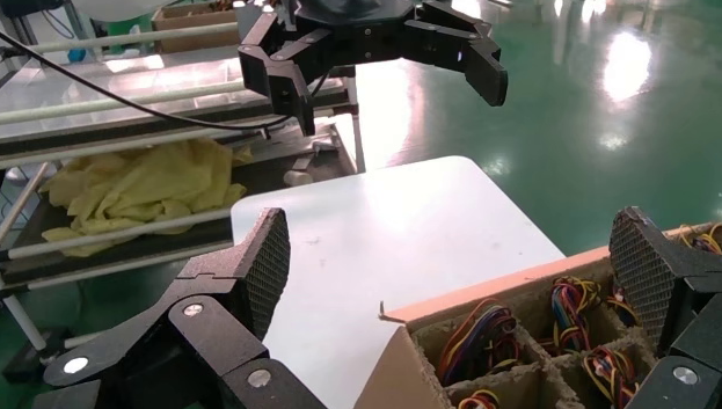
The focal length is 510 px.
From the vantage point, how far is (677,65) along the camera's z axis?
144.78 inches

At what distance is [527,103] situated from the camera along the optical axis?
10.848 feet

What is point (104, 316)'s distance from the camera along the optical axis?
2003mm

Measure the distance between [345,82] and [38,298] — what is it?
1590mm

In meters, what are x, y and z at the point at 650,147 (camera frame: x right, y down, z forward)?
(1.651, -0.324, 2.710)

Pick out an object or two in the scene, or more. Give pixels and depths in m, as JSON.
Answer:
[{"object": "white table", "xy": [384, 236], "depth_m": 1.003}]

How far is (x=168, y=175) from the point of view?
1508 millimetres

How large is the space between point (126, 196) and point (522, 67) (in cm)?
322.4

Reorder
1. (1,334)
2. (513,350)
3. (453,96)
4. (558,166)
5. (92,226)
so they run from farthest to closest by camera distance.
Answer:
(453,96), (558,166), (1,334), (92,226), (513,350)

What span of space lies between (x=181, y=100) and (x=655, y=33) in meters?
4.523

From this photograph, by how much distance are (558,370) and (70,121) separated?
130.6cm

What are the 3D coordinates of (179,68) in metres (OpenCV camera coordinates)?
(-0.556, -0.420, 1.616)

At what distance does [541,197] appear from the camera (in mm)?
2417

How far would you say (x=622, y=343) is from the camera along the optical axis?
429 mm

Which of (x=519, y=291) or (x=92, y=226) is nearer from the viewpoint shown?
(x=519, y=291)

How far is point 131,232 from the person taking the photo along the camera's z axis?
1437 mm

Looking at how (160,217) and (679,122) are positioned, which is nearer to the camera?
(160,217)

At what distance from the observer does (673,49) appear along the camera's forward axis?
13.000 feet
